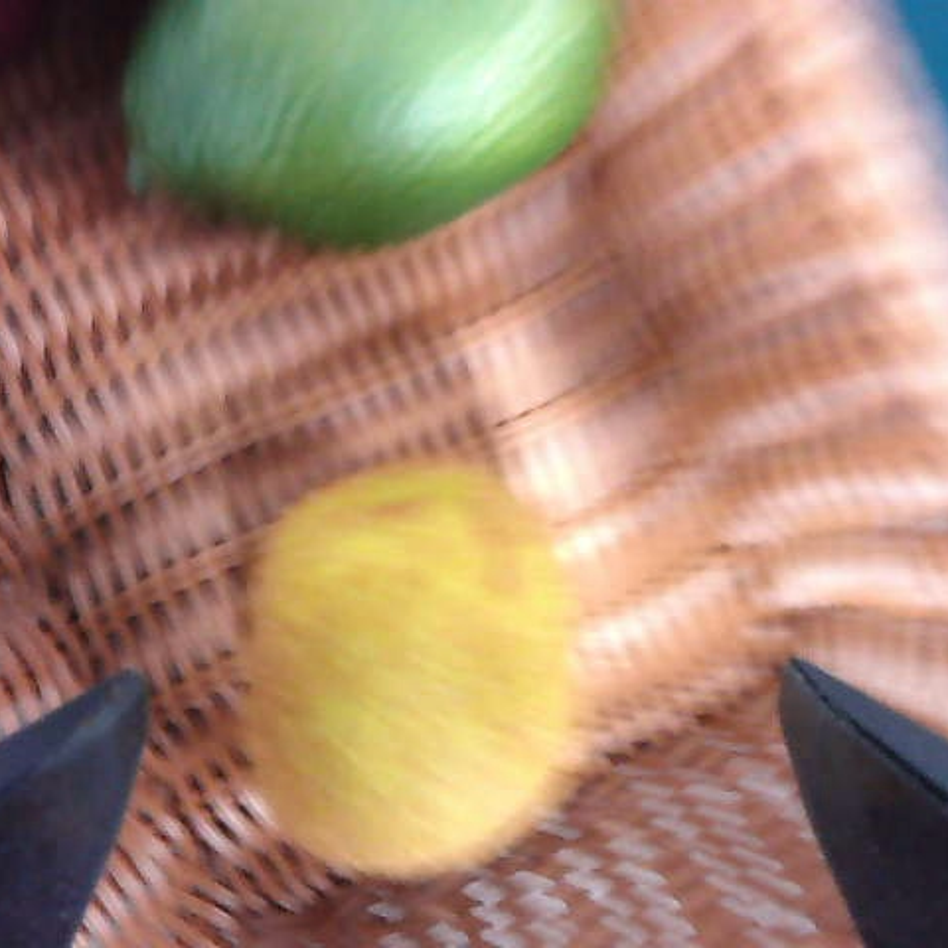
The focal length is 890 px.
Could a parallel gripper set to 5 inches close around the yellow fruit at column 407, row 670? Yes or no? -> Yes
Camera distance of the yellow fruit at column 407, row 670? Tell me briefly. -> It's 5.4 inches away.
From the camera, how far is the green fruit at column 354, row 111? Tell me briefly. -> The depth is 5.3 inches.
